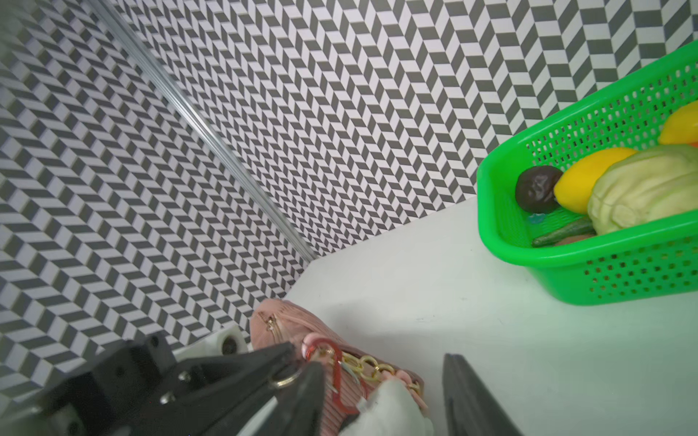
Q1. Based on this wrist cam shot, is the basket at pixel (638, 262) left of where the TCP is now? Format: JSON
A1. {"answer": false}

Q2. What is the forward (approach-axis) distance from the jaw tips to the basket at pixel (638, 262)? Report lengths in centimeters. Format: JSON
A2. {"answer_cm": 8.6}

